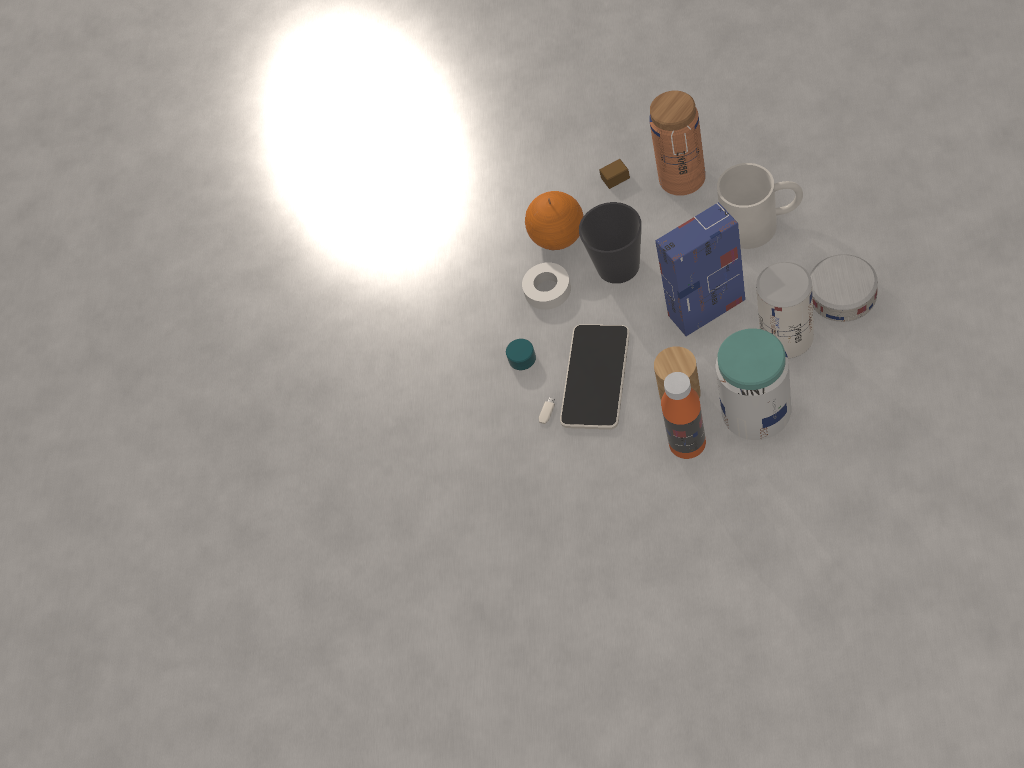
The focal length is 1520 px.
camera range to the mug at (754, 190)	2.00 m
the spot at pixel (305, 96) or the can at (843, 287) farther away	The spot at pixel (305, 96)
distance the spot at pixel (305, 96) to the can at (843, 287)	0.89 m
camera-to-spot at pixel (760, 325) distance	1.87 m
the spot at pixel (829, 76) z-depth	2.13 m
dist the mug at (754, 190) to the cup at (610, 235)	0.20 m
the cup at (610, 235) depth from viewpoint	2.01 m
